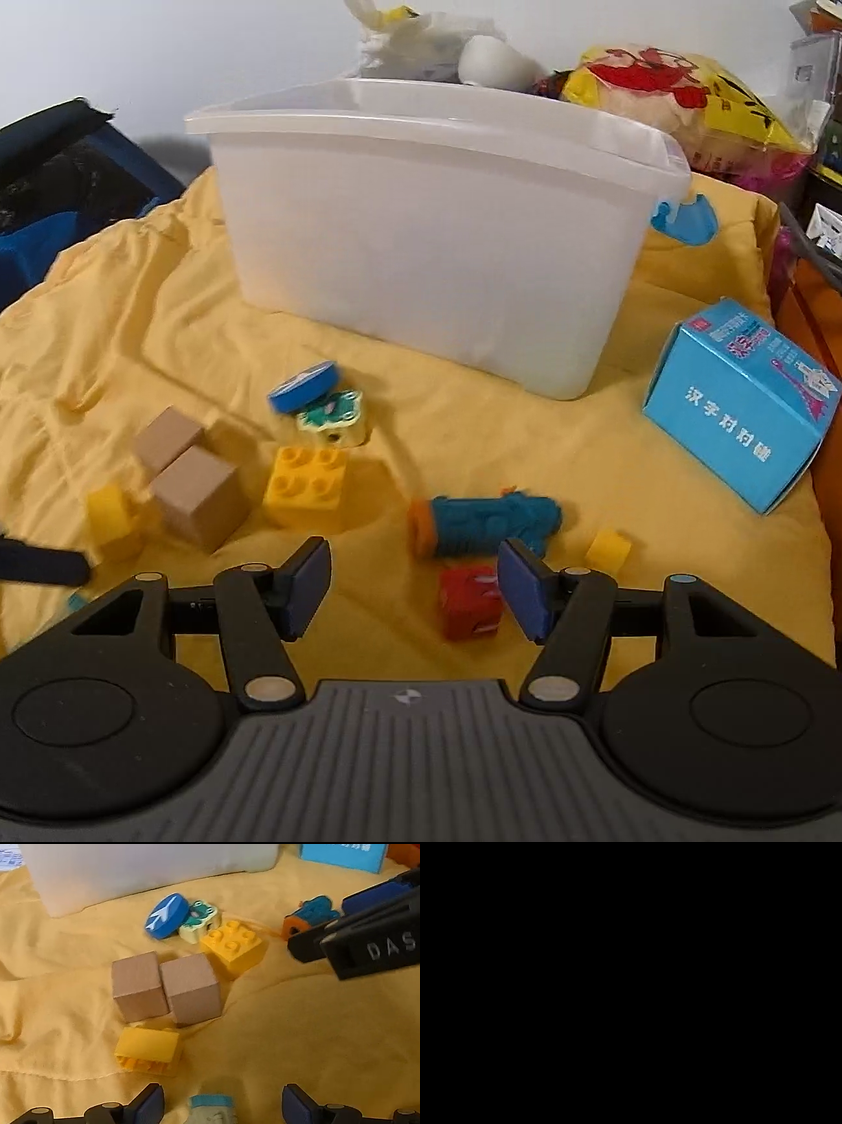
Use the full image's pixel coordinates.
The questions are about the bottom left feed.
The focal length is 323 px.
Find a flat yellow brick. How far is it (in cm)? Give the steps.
Location: (148, 1048)
Opposite edges: (115, 1048), (181, 1052)
Apparent size = √((181 − 115)² + (1052 − 1048)²) = 66 px
True size ≈ 3.5 cm
Distance from the camera = focal length × true size / apparent size = 323 × 3.5 / 66 = 17.1 cm
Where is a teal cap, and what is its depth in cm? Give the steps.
Location: (212, 1100)
Opposite edges: (189, 1101), (232, 1100)
Apparent size = √((232 − 189)² + (1101 − 1100)²) = 43 px
True size ≈ 2.0 cm
Distance from the camera = focal length × true size / apparent size = 323 × 2.0 / 43 = 15.0 cm
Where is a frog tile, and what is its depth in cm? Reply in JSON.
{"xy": [199, 921], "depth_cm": 22.8}
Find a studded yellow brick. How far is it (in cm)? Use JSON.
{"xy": [232, 945], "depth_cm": 20.2}
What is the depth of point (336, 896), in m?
0.272
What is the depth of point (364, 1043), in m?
0.178
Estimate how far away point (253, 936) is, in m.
0.205
